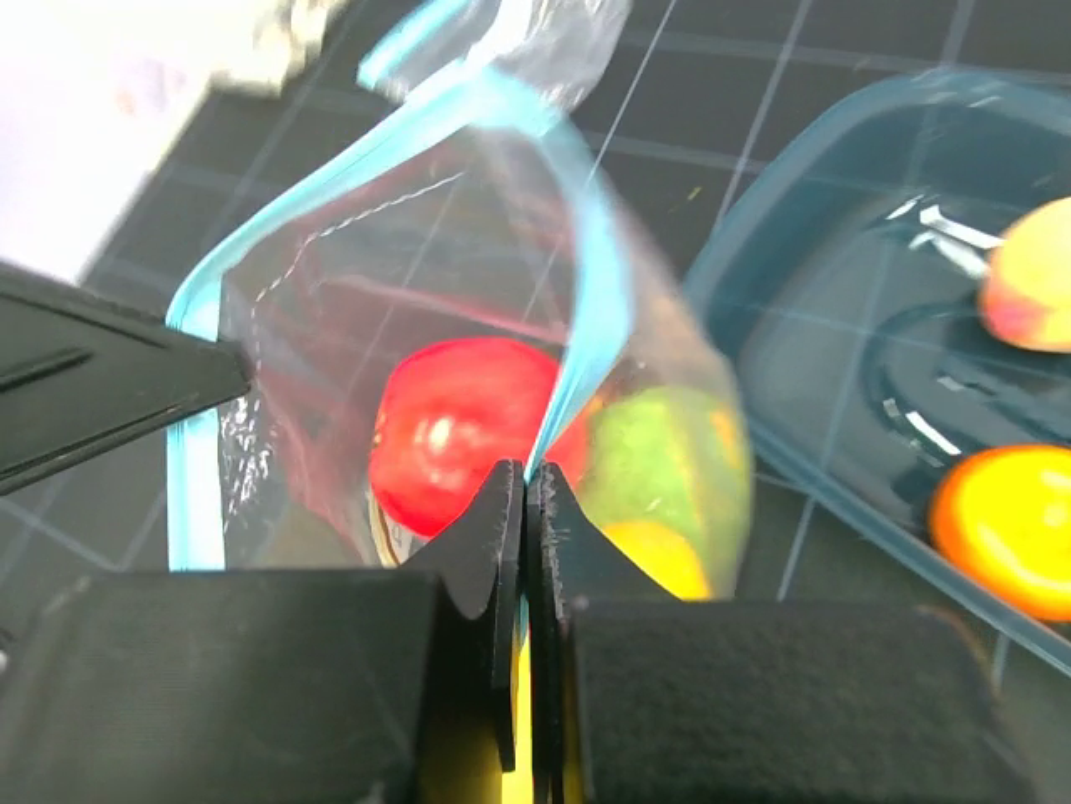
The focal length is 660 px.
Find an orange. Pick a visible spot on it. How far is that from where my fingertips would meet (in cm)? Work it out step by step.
Where the fingertips would meet: at (525, 480), depth ≈ 14.9 cm
Orange: at (1001, 506), depth ≈ 29.3 cm
Ahead = object depth − fingertip depth = 29.3 − 14.9 = 14.4 cm
Right of the fingertips ≈ 21.2 cm
Down from the fingertips ≈ 3.0 cm
Distance = √(ahead² + right² + down²) = √(14.4² + 21.2² + 3.0²) = 25.8 cm
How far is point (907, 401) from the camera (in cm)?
37.6
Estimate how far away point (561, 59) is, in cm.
52.3
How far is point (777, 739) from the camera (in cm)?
3.0
